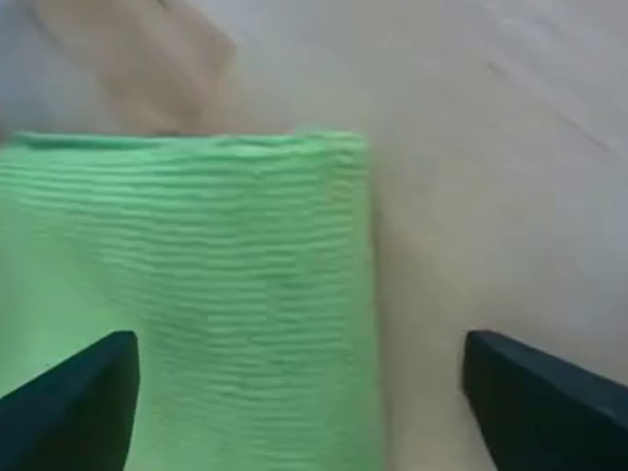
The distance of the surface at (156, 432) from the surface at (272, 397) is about 4.8 centimetres.
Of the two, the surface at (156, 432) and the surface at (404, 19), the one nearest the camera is the surface at (404, 19).
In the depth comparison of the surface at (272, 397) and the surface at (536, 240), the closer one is the surface at (536, 240).
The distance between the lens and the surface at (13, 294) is 18.7 centimetres.
